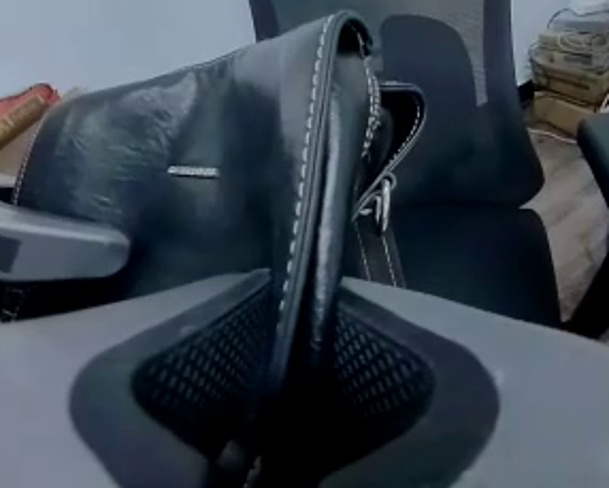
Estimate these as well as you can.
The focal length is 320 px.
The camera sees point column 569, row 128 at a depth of 892 mm.
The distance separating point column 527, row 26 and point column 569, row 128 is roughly 402 mm.
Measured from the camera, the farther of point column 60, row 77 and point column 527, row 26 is point column 527, row 26.
